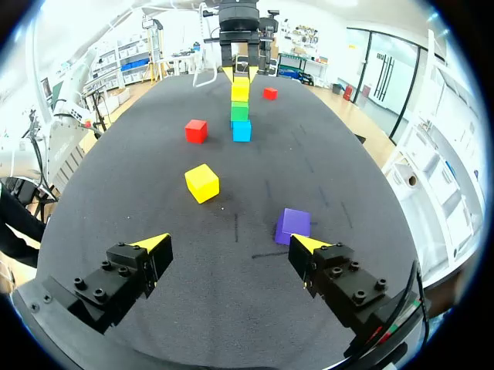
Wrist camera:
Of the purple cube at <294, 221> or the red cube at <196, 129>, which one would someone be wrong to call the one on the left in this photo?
The purple cube
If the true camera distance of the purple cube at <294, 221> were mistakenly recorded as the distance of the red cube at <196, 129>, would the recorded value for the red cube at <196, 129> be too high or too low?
Too low
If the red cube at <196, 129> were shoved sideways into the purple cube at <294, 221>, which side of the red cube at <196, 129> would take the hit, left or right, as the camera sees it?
Right
